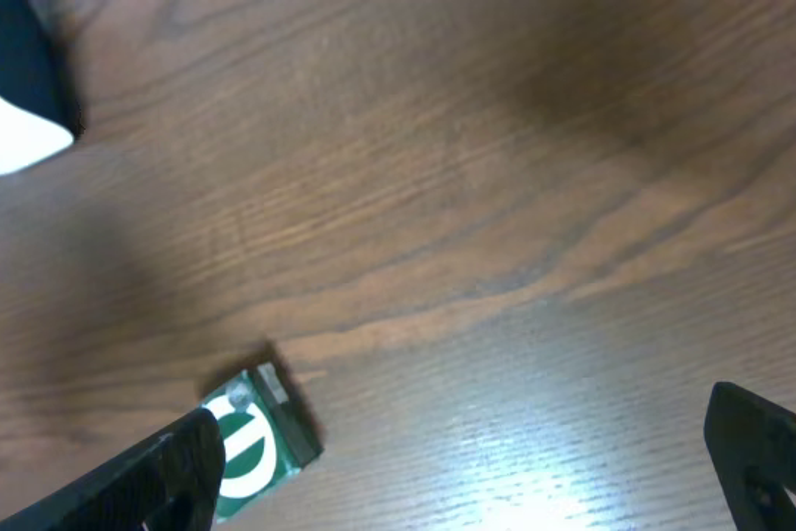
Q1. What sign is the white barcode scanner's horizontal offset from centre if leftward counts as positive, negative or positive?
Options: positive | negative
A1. positive

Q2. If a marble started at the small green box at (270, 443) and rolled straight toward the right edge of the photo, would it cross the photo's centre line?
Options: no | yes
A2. yes

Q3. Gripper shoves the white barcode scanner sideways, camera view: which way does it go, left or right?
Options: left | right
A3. left

